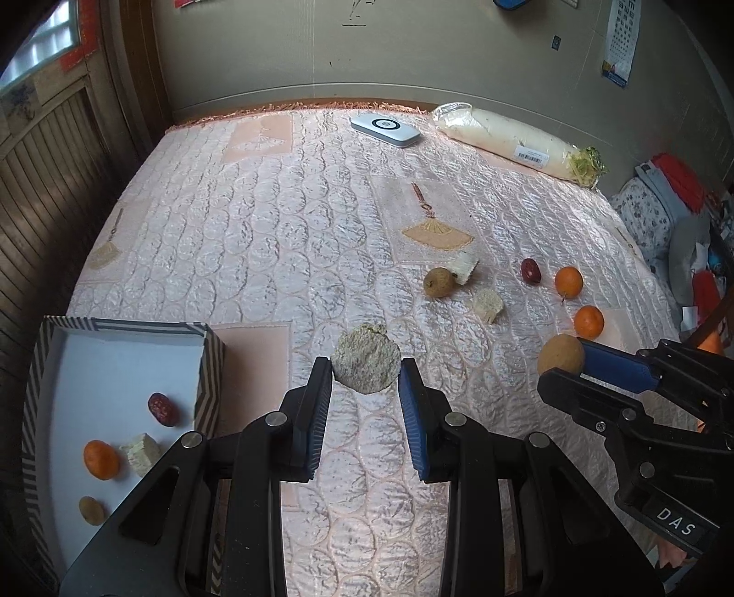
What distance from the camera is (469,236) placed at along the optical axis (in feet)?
0.910

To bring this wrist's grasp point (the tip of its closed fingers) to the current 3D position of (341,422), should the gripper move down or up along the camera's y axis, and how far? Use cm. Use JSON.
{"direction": "down", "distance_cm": 4.7}

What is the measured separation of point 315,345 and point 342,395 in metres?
0.042

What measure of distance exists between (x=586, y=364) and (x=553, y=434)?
0.340 ft

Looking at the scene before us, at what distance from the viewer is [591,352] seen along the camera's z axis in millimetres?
112

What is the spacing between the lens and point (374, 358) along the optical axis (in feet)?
0.382

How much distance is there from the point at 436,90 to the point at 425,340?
700 millimetres

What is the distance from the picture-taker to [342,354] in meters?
0.116

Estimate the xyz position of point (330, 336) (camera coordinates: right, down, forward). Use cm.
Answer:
(-2.4, 2.7, 20.8)

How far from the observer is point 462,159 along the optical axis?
1.173 feet

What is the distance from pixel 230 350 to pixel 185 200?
21.0 cm

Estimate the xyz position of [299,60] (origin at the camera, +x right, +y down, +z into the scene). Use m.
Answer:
(-0.146, -0.557, 0.468)

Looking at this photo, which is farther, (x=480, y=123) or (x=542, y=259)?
(x=480, y=123)

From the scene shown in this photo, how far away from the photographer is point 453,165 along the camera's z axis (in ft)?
1.142

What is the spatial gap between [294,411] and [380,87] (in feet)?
2.437

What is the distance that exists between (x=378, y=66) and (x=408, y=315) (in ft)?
2.113

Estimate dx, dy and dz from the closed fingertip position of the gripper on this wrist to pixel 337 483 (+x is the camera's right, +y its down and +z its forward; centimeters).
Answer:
(-1.6, 8.4, 2.4)

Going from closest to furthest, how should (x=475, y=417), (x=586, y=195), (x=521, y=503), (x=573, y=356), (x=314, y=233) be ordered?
(x=521, y=503) < (x=573, y=356) < (x=475, y=417) < (x=314, y=233) < (x=586, y=195)

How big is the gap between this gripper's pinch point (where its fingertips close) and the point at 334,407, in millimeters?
66

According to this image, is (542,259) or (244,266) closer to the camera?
(244,266)

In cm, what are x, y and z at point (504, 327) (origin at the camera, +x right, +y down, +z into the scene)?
(12.4, 2.4, 22.4)

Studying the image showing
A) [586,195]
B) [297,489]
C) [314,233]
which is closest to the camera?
[297,489]

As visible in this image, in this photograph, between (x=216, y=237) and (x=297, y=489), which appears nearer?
(x=297, y=489)

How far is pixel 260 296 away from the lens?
220mm

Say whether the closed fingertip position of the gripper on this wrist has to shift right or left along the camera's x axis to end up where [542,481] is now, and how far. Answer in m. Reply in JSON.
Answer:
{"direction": "right", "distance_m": 0.045}

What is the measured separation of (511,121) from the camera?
332mm

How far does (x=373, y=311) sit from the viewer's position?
0.732 feet
